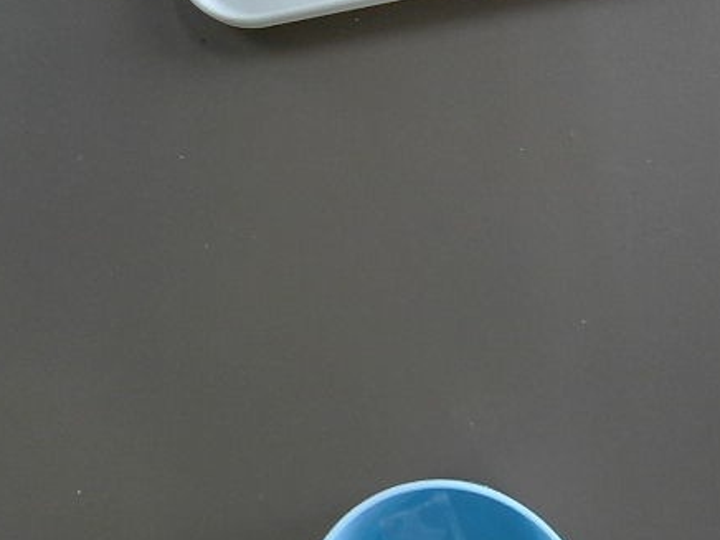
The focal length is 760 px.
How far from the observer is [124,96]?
1.064 ft

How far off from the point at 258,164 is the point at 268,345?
0.241ft

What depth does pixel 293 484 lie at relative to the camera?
28.8 cm

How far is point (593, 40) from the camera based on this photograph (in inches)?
11.50

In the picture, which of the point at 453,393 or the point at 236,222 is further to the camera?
the point at 236,222

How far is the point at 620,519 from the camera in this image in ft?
0.871

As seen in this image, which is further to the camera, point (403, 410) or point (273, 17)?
point (273, 17)

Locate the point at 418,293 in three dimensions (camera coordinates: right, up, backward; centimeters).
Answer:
(2.2, -0.9, -29.0)

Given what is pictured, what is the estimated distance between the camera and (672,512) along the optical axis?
263 mm

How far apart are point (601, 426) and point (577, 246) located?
6.6cm

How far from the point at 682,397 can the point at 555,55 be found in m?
0.136

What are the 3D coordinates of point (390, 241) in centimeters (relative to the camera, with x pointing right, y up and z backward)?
(1.2, 1.1, -29.5)

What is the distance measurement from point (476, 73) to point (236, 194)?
10.7 cm

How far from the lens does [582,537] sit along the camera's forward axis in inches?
10.52

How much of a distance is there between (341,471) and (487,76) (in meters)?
0.162

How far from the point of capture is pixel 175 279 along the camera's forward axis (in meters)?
0.308

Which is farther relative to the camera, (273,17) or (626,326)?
(273,17)

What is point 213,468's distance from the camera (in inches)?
11.58

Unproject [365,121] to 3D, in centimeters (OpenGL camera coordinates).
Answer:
(0.2, 5.9, -30.4)

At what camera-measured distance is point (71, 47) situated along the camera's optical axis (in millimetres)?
333

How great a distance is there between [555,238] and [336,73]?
0.361ft
